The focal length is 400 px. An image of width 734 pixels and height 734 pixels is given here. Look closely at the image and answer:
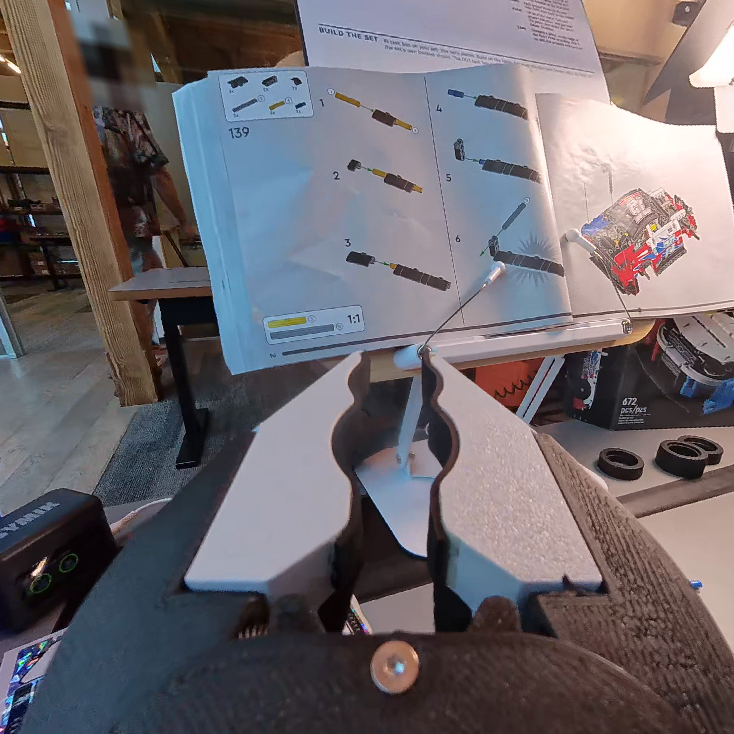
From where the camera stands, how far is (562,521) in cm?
6.9

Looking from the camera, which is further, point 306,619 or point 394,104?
point 394,104

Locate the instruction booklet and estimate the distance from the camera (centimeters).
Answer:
(385, 206), 28.3 centimeters

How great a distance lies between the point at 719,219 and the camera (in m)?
0.393

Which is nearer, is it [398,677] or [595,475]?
[398,677]

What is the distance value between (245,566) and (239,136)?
0.278 meters

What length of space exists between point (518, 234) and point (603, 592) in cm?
28.5

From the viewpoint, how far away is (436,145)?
297 millimetres

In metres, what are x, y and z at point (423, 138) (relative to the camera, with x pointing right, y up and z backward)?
(0.043, 0.162, -0.296)

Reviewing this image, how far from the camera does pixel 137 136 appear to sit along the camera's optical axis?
10.051ft

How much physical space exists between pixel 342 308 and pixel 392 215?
7.5cm

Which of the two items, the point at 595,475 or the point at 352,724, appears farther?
the point at 595,475

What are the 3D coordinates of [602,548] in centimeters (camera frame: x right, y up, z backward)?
(4.1, -3.2, -6.4)

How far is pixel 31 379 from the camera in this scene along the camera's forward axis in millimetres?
2783

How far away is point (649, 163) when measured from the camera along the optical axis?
14.79 inches

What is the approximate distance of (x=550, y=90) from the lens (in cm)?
35.3

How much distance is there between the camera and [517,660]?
1.84 inches

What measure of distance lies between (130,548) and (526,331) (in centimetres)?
29.3
